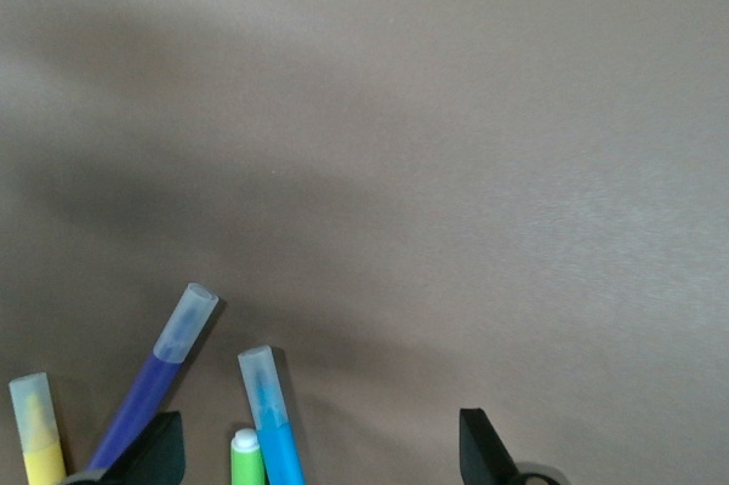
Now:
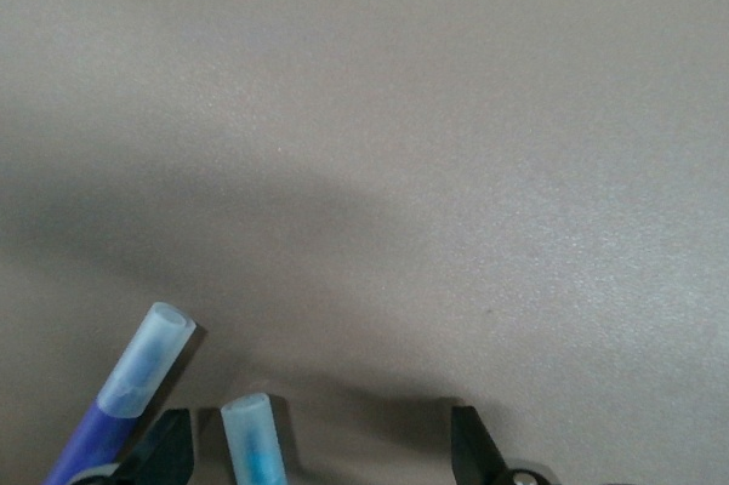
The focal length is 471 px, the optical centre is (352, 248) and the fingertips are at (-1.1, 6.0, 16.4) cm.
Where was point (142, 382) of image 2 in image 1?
[183, 339]
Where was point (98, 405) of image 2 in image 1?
[154, 354]
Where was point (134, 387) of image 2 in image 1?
[177, 342]
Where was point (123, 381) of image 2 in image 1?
[170, 338]
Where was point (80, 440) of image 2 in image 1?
[140, 384]
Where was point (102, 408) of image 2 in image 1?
[157, 355]
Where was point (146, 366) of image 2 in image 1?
[185, 328]
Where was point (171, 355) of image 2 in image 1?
[202, 320]
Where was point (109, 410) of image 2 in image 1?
[162, 357]
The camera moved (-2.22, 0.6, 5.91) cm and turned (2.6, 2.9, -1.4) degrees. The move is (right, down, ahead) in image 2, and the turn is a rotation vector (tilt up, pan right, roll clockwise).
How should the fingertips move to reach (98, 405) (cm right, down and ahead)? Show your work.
Match in image 1: (154, 354)
Lens distortion: small
With the camera's turn undone = (154, 354) rotated by (-2.6, -2.9, 1.4) degrees = (120, 374)
Disparity in y = 374 - 405 = -31 px
Pixels from centre = 374 - 248 = 126 px
Depth = (focal length × move down - pixels from centre × move ahead) / disparity = (471 × 0.6 - 126 × 5.91) / (-31) = (282.6 - 744.66) / (-31) = -462.06 / (-31) = 14.9 cm
Right of the camera = (x - centre x) × depth / focal length = (98 - 352) × 14.9 / 471 = -8.0 cm
Down from the camera = (y - centre y) × depth / focal length = (405 - 248) × 14.9 / 471 = 5.0 cm
From the fingertips = (right, down, depth) - fingertips = (-8.0, 5.0, 14.9) - (-1.1, 6.0, 16.4) = (-6.9, -1.0, -1.5) cm
Would closing now pinch that exact spot? no
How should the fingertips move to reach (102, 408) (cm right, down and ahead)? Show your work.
Match in image 1: (157, 355)
Lens distortion: small
With the camera's turn undone = (157, 355) rotated by (-2.6, -2.9, 1.4) degrees = (123, 375)
Disparity in y = 375 - 408 = -33 px
Pixels from centre = 375 - 248 = 127 px
Depth = (focal length × move down - pixels from centre × move ahead) / disparity = (471 × 0.6 - 127 × 5.91) / (-33) = (282.6 - 750.57) / (-33) = -467.97 / (-33) = 14.2 cm
Right of the camera = (x - centre x) × depth / focal length = (102 - 352) × 14.2 / 471 = -7.5 cm
Down from the camera = (y - centre y) × depth / focal length = (408 - 248) × 14.2 / 471 = 4.8 cm
From the fingertips = (right, down, depth) - fingertips = (-7.5, 4.8, 14.2) - (-1.1, 6.0, 16.4) = (-6.4, -1.2, -2.2) cm
Would closing now pinch that exact spot? no
